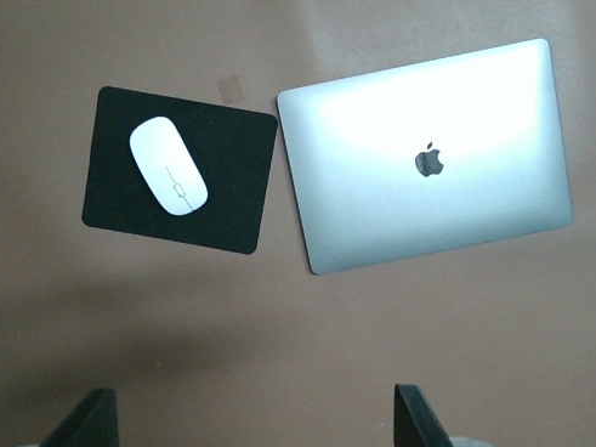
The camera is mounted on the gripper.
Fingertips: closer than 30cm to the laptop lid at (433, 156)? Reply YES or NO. NO
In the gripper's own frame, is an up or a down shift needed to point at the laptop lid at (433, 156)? up
